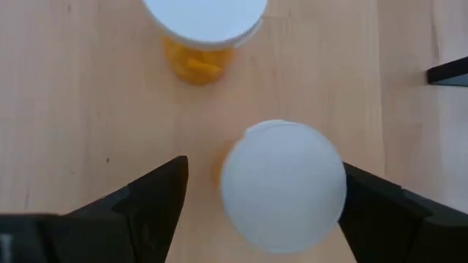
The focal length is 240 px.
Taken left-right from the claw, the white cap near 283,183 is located 5 mm to the right.
